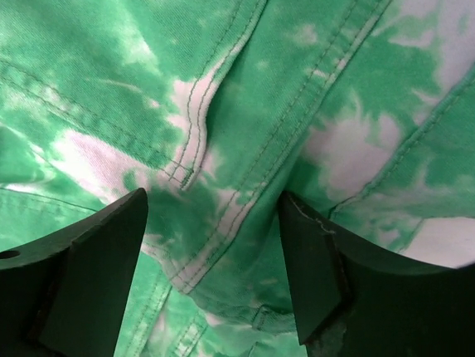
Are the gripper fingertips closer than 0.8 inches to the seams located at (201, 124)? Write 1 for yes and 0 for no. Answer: 0
